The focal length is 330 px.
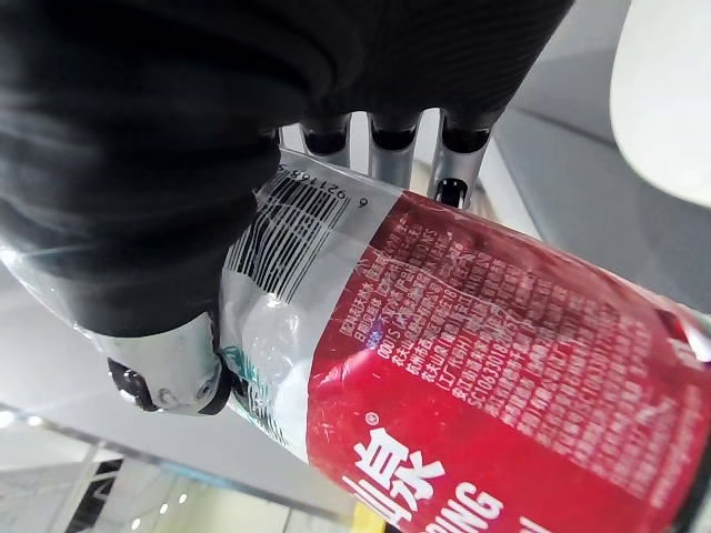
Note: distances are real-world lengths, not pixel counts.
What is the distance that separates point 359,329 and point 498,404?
3.1 cm

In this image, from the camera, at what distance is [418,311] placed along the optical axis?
73mm

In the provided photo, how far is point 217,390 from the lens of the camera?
0.294 ft

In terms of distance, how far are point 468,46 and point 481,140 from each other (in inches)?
2.34

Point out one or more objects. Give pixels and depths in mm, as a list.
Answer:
- bottle (468, 355): 69 mm

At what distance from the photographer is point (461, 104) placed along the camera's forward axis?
8.4 centimetres

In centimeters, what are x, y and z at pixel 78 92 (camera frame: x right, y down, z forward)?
(-3.3, -2.3, 4.1)

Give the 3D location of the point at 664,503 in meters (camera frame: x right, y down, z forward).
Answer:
(0.060, 0.043, 0.061)

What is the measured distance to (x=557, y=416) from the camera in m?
0.07

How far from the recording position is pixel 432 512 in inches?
2.86

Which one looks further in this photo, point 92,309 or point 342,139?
point 342,139

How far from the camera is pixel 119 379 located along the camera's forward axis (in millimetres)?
81

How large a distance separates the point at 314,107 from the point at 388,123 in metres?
0.05

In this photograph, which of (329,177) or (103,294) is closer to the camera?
(103,294)

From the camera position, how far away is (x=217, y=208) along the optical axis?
2.44 inches

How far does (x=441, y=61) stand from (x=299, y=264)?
52mm

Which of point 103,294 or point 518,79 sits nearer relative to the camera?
point 103,294

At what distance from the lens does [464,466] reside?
6.8cm
